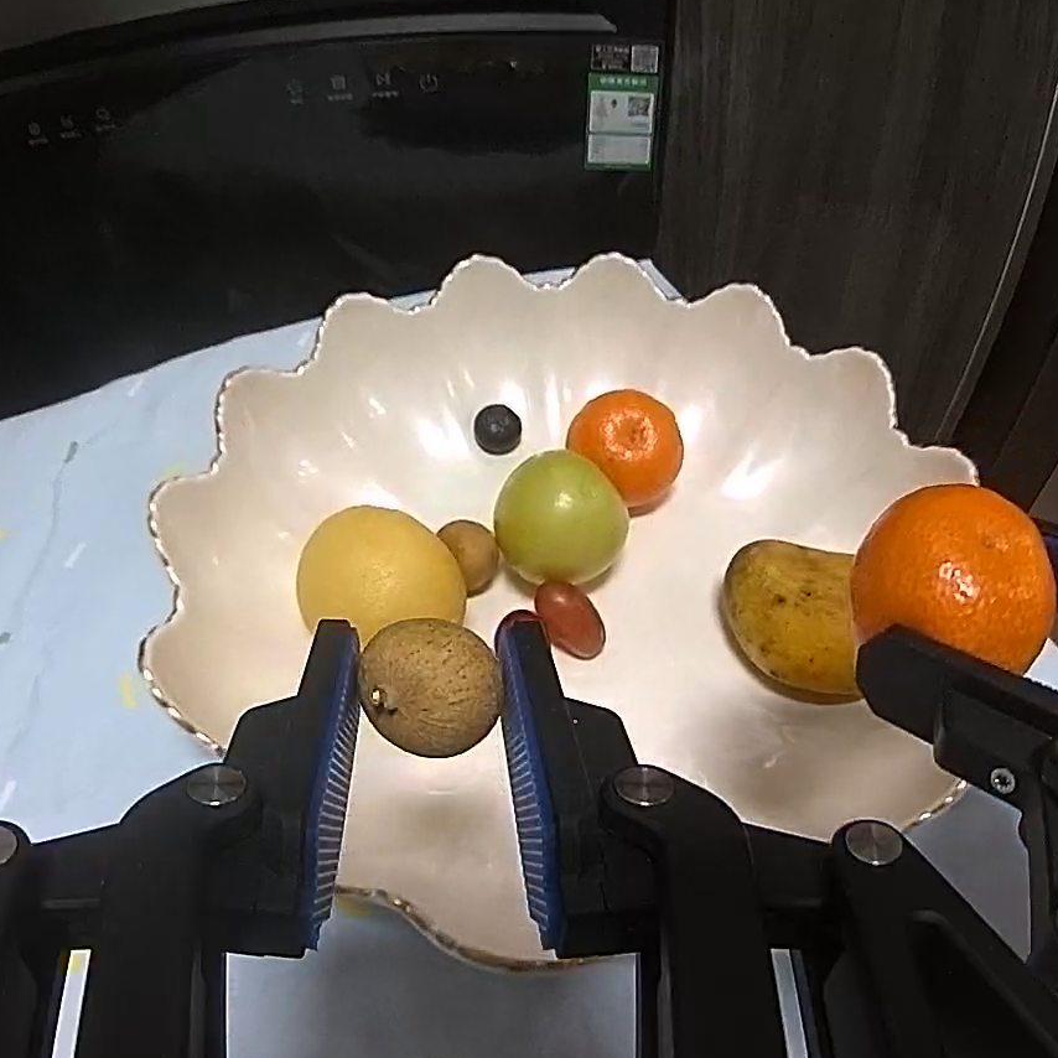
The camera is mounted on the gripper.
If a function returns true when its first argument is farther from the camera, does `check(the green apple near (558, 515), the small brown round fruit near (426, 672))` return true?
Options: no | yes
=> yes
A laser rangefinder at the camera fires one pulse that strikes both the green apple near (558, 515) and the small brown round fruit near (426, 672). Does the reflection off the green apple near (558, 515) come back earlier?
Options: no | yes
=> no
